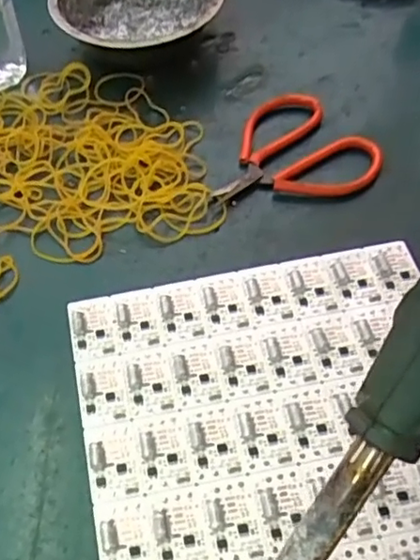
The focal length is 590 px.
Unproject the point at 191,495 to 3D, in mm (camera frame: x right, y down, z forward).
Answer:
(-9, 104, 280)

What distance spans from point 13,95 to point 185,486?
0.31 m

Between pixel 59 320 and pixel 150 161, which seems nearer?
pixel 59 320

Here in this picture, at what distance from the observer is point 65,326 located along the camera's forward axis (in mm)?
332

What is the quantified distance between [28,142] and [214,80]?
0.15 meters

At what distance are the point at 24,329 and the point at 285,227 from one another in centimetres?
17.0

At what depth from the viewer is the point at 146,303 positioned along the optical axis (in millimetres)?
346

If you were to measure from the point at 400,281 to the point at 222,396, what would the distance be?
12.6cm

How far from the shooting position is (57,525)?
0.889 ft

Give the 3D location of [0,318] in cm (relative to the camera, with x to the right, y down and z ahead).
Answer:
(-12.2, 2.3, 33.7)

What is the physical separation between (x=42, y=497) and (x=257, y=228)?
0.20 metres

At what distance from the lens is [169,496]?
0.915ft

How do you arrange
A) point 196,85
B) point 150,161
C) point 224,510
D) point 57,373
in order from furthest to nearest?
point 196,85
point 150,161
point 57,373
point 224,510

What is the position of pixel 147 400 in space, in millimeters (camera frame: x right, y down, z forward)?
(-33, 64, 309)

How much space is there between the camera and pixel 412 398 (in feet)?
0.64

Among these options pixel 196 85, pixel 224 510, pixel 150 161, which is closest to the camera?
pixel 224 510

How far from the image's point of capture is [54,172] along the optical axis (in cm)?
39.0

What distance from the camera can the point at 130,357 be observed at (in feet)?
1.06

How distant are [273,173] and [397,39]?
0.527ft

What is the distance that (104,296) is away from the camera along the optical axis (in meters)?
0.35

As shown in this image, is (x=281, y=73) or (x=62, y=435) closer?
(x=62, y=435)

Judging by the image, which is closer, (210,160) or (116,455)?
(116,455)

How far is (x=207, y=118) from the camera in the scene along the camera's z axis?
1.398ft
